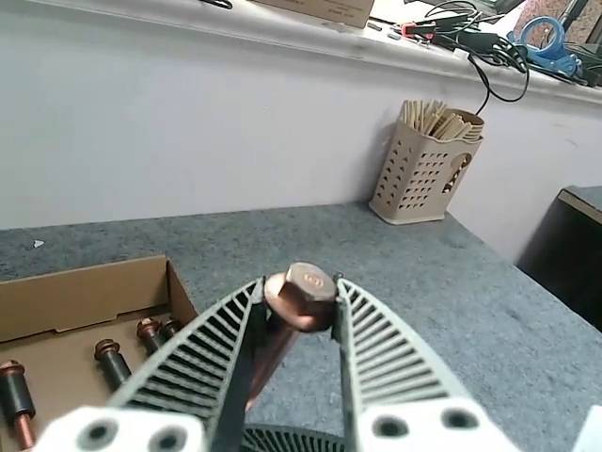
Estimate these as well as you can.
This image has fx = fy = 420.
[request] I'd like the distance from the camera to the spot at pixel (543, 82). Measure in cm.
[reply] roughly 74 cm
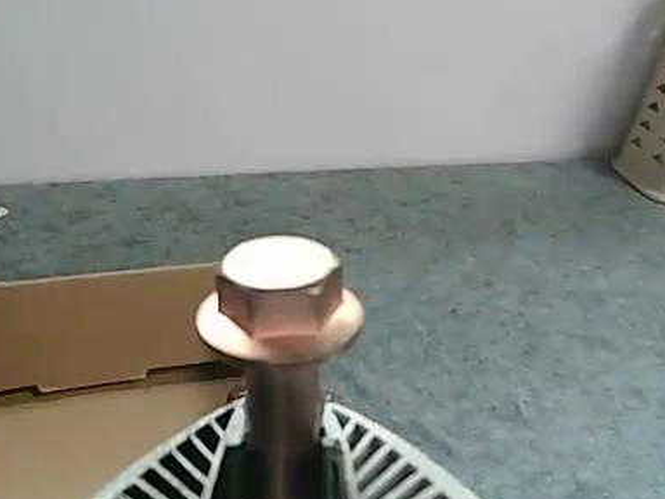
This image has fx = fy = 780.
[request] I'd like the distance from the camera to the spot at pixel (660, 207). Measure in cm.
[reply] roughly 64 cm
